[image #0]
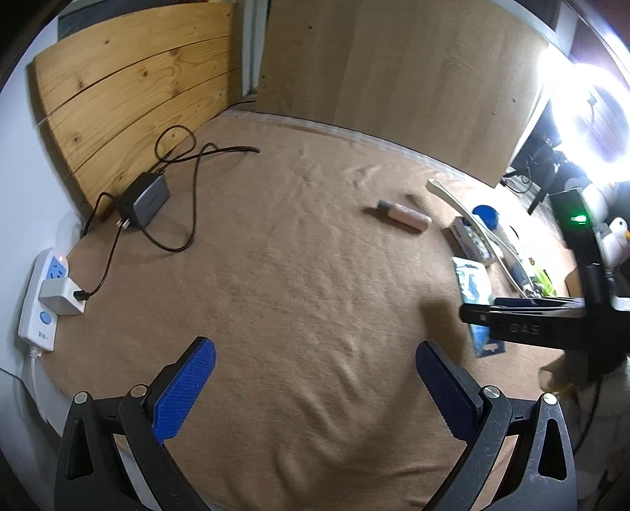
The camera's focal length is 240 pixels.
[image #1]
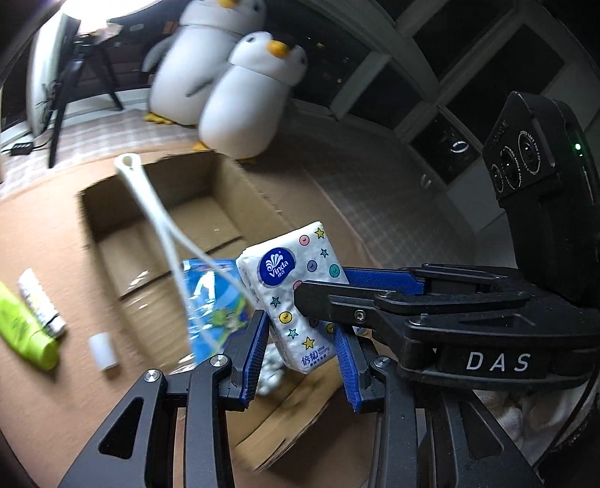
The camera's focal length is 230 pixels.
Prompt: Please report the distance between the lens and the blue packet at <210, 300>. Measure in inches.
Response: ~7.8 inches

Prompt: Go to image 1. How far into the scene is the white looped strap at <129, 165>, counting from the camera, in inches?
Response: ~5.8 inches

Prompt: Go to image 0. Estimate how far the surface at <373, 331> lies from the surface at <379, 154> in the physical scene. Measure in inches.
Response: ~12.2 inches

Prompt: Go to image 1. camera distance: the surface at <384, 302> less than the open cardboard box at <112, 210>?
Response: yes

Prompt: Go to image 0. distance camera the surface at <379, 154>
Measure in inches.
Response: ~15.0 inches

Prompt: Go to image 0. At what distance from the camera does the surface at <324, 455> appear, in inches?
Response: ~6.0 inches

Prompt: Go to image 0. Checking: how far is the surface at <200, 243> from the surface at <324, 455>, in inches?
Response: ~9.4 inches

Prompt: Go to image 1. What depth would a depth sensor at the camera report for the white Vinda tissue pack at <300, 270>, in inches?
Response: ~4.9 inches

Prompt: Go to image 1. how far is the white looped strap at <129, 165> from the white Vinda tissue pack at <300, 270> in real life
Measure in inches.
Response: ~6.8 inches

